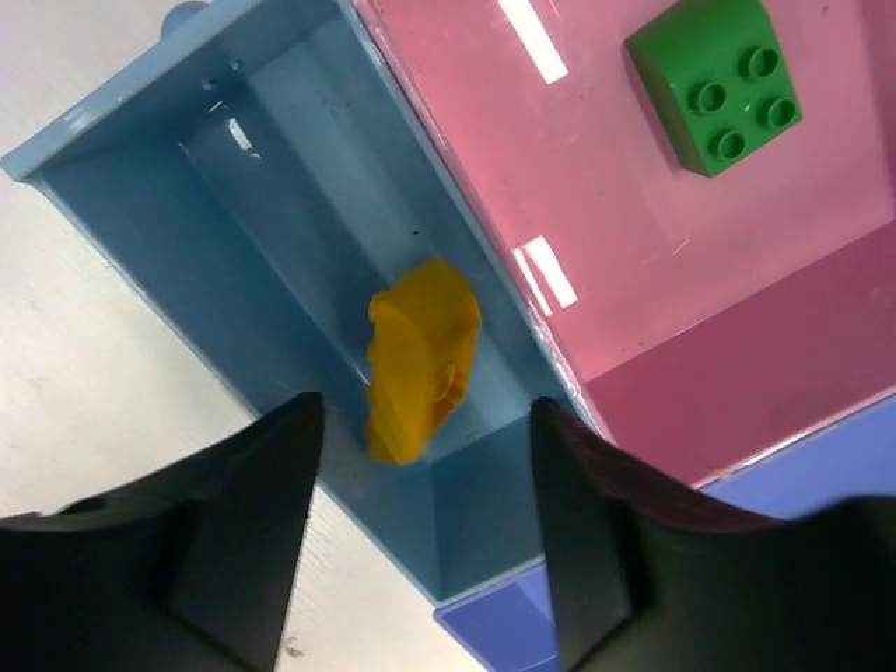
(1) Can you tell me whether the pink tray at <720, 311> is within 25 cm of the gripper's fingertips in a straight line?
(A) Yes (B) No
Solution: A
(2) On screen, must the pink tray at <720, 311> move down or up to reach the green two-stud lego at <707, 59>?
(A) up (B) down
Solution: A
(3) As seen in the picture, which way should the gripper move horizontally to make room between itself and the green two-stud lego at <707, 59>?
(A) right (B) left
Solution: B
